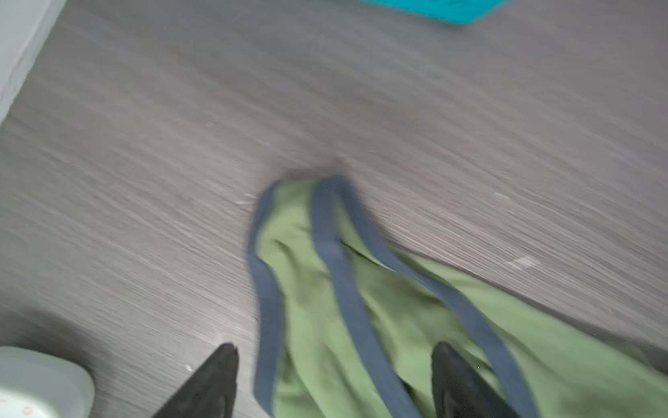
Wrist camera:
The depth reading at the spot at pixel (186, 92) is 21.6 cm.
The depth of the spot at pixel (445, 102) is 23.0 cm.
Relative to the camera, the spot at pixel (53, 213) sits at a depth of 20.7 cm.
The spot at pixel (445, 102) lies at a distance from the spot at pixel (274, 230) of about 17.3 cm.
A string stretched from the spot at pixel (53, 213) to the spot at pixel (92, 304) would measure 7.4 cm.
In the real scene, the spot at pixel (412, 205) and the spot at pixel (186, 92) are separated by 20.4 cm, point to point.
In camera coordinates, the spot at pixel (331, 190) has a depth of 20.6 cm.
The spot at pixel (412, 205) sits 22.7 cm from the camera.
